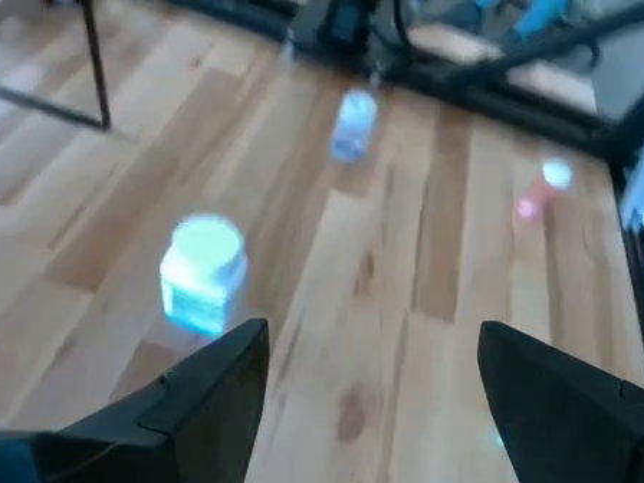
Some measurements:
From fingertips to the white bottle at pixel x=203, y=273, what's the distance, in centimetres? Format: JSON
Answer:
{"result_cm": 18.1}
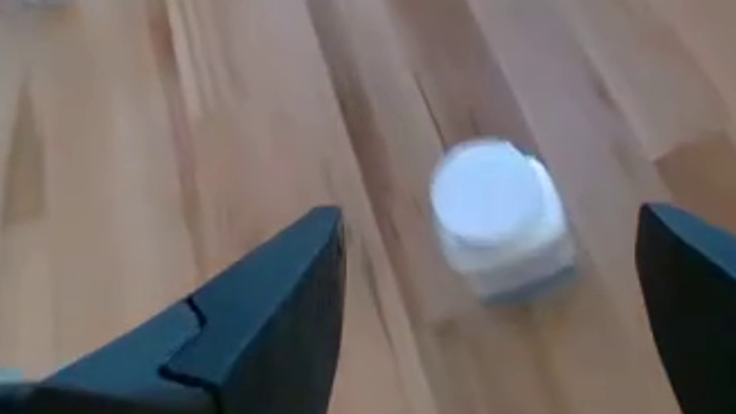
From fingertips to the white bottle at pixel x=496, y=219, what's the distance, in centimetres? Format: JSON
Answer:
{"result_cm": 15.0}
